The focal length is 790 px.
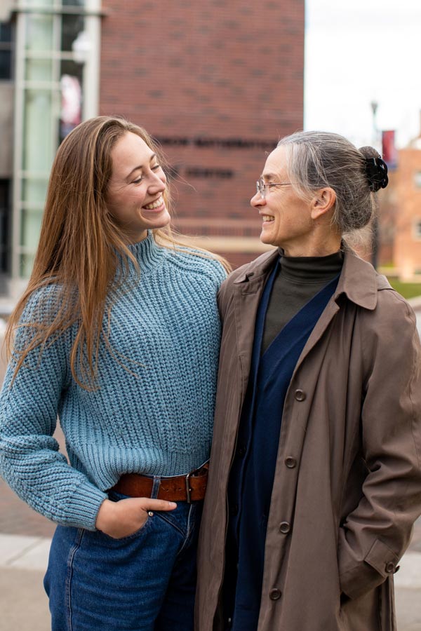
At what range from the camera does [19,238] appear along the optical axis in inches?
814

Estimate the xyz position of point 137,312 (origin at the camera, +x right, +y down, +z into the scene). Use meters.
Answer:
(-0.21, -0.01, 2.30)

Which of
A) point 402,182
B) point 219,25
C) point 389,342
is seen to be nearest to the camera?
point 389,342

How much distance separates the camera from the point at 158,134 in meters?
19.9

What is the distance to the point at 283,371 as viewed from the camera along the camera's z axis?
7.19 ft

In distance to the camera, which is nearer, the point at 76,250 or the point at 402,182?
the point at 76,250

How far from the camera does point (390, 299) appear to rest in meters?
2.16

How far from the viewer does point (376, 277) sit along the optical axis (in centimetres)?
223

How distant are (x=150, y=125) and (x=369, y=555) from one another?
18.6 metres

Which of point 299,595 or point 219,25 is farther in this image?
point 219,25

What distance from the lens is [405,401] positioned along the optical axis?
2.08 m

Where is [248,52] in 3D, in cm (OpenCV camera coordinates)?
(94, -657, 1967)

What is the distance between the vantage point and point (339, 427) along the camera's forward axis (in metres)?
2.10

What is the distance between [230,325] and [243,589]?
29.8 inches

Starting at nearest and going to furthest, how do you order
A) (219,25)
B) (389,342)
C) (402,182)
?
(389,342) < (219,25) < (402,182)

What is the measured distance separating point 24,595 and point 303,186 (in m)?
2.93

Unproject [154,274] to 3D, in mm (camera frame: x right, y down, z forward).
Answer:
(-171, -126, 2408)

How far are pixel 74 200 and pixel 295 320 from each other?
28.8 inches

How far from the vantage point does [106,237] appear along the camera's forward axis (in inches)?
90.6

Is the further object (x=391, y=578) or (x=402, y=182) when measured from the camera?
(x=402, y=182)

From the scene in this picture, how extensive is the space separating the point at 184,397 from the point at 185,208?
1791 centimetres

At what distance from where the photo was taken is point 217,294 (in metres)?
2.49

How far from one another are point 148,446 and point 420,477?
76cm
